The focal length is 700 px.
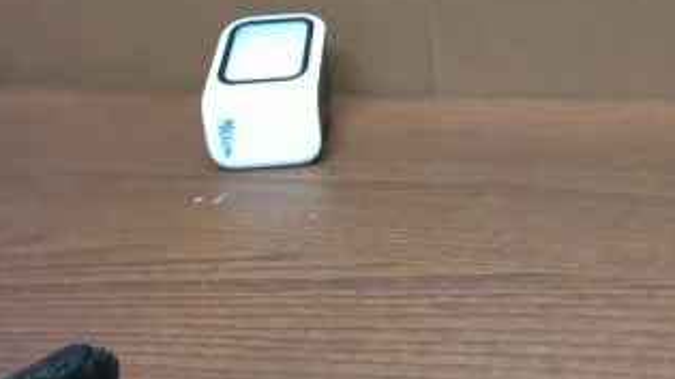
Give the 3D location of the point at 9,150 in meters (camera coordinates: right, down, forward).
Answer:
(-0.285, -0.036, 0.667)

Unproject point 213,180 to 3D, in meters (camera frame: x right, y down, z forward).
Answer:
(-0.093, -0.008, 0.561)

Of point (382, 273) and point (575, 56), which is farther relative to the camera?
point (575, 56)

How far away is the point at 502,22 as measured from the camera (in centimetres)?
58.3

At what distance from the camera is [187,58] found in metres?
0.727

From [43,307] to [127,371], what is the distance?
0.304 feet

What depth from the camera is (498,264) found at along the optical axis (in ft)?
1.350

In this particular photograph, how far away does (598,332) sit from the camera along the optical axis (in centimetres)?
34.8

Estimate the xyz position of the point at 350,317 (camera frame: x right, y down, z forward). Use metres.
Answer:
(0.009, 0.070, 0.394)

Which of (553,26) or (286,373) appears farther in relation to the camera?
(553,26)

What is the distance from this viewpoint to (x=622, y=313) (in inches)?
14.05

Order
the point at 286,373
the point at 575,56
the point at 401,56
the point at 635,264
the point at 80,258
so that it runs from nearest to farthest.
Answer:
the point at 286,373 < the point at 635,264 < the point at 80,258 < the point at 575,56 < the point at 401,56

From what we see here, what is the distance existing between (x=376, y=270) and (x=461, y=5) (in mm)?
278

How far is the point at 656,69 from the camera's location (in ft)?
1.810

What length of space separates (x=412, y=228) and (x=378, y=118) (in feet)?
0.595

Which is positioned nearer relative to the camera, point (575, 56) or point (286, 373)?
point (286, 373)

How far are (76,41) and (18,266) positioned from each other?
1.150ft

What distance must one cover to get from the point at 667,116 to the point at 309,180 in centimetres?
29.8

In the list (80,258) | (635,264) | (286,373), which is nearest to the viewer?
(286,373)

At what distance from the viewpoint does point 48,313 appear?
444 mm

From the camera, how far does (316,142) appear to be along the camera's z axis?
54.4 cm

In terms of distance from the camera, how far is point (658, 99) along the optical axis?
0.564 m

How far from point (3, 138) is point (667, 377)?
2.005 feet
